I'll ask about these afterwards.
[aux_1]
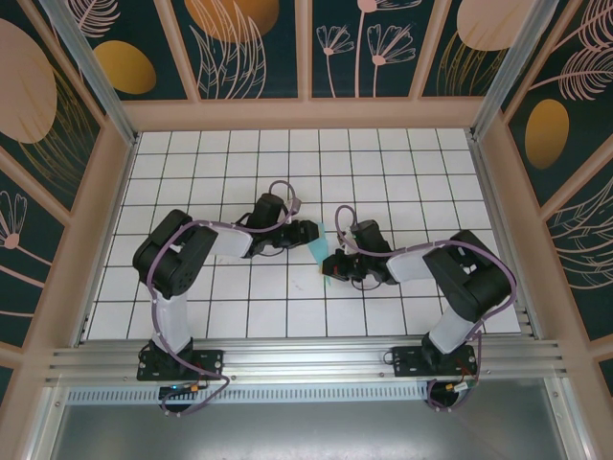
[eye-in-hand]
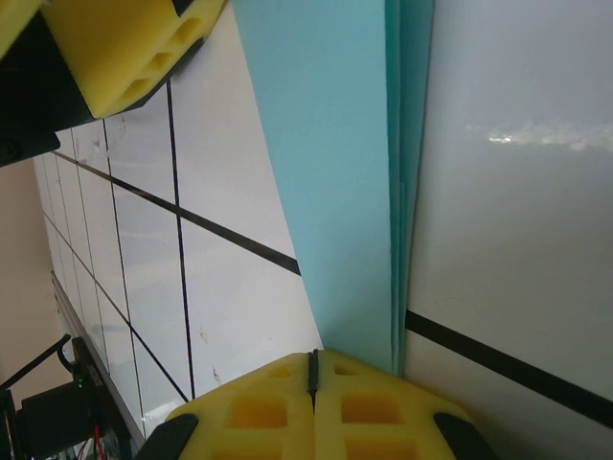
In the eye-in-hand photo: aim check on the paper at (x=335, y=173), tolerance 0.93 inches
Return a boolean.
false
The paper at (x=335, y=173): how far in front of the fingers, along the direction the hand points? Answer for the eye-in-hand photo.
0.4 inches
